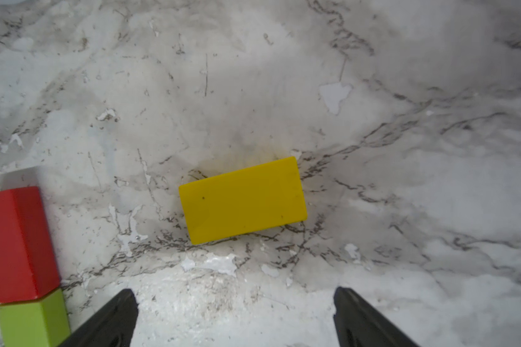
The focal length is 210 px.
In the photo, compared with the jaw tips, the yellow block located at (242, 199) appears higher.
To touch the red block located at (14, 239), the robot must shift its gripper 0.122 m to the left, 0.008 m up and 0.029 m forward.
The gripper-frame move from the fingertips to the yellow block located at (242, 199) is 0.005 m to the right, 0.033 m up and 0.029 m forward.
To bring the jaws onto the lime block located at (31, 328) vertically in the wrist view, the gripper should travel 0.039 m down.
